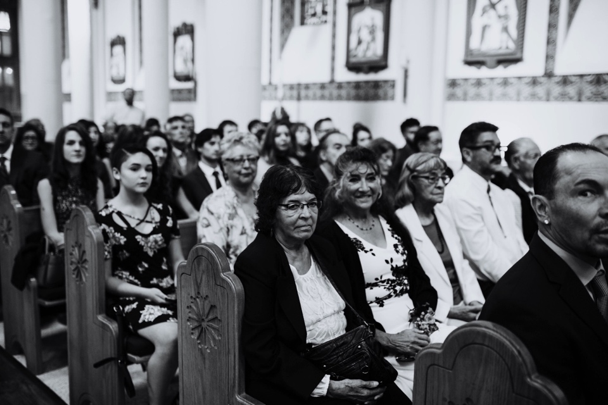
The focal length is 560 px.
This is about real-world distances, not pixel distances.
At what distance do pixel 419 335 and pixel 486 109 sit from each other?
7.40 m

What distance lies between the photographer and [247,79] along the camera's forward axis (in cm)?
589

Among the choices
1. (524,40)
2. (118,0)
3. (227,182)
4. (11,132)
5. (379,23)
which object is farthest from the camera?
(118,0)

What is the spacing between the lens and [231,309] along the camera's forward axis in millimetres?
2107

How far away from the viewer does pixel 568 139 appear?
27.2 ft

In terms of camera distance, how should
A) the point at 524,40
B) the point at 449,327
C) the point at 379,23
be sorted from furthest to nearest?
the point at 379,23 → the point at 524,40 → the point at 449,327

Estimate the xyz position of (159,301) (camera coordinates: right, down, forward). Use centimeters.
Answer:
(-79, 54, 306)

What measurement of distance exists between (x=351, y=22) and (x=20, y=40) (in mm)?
13842

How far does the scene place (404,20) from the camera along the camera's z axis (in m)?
10.5

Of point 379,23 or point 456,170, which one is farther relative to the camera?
point 379,23

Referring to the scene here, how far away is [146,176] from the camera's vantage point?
3287mm

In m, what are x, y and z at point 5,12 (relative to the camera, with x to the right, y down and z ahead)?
(-10.31, -6.55, 19.45)

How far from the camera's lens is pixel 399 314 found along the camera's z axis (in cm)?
290

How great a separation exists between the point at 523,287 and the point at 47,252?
3.20m

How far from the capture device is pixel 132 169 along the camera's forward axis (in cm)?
329

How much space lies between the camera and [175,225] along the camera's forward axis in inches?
135

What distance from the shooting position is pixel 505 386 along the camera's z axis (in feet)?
4.52

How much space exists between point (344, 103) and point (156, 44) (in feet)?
13.1

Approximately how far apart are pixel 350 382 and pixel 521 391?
0.95m

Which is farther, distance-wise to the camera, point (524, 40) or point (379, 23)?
point (379, 23)

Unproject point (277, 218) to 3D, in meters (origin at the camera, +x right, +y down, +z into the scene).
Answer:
(-0.11, 0.06, 2.35)

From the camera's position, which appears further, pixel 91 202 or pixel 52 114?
pixel 52 114

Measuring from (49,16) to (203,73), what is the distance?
255 inches
